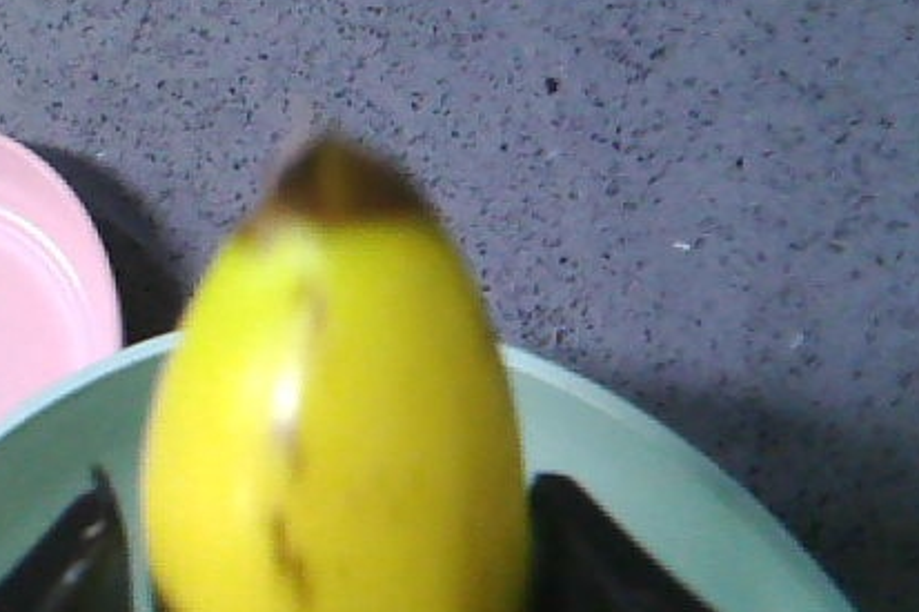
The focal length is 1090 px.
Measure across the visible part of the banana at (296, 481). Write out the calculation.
True size ≈ 3.5 cm
Edge pixels: (143, 481), (521, 481)
Apparent size = 521 − 143 = 378 px
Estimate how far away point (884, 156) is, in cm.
26.3
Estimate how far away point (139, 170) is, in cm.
33.7
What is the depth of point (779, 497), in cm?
24.1
